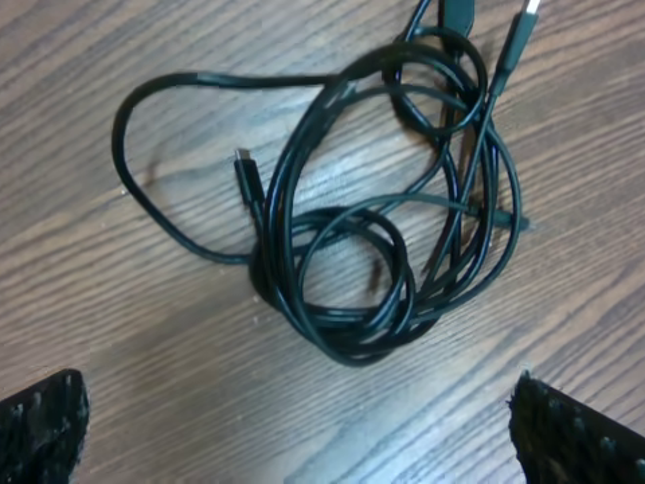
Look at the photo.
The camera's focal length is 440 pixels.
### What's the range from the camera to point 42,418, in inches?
3 inches.

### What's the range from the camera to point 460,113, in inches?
9 inches.

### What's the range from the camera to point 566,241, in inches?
10 inches.

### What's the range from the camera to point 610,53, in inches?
10 inches.

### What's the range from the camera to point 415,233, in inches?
9 inches.

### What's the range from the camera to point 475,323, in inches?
9 inches.

